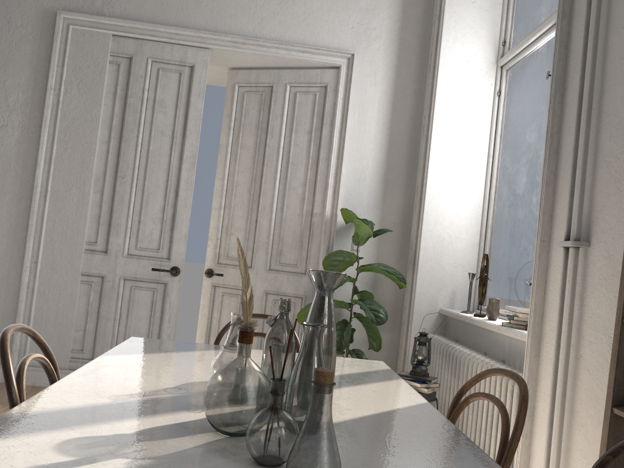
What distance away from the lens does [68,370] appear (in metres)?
4.19

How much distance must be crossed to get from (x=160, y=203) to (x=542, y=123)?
9.45 ft

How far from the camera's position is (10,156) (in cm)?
422

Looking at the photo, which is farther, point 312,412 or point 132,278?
point 132,278

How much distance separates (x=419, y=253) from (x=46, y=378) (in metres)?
3.02

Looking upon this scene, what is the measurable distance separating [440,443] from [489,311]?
2.24 metres

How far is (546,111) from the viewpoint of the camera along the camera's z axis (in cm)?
344

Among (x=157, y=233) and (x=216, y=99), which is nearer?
(x=157, y=233)

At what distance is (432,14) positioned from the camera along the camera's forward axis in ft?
14.8

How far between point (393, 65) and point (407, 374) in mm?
2631

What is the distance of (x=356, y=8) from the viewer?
14.8 feet

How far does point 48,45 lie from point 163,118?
105cm

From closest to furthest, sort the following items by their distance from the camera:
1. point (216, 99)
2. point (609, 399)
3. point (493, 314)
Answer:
point (609, 399) → point (493, 314) → point (216, 99)

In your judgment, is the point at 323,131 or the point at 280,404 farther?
the point at 323,131

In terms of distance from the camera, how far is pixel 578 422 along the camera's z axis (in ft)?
6.22

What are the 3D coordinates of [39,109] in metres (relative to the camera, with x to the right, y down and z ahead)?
(-2.14, -1.01, 4.26)

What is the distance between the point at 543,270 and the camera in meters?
2.22

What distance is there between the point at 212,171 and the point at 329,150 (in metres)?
41.6

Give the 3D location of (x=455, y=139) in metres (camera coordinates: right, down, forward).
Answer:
(1.10, -0.76, 4.16)

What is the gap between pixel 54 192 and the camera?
13.9ft

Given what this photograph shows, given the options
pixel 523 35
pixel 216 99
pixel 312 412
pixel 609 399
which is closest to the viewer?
pixel 312 412

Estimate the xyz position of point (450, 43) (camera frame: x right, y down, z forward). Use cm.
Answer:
(107, -151, 418)

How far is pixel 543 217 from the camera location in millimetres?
2225
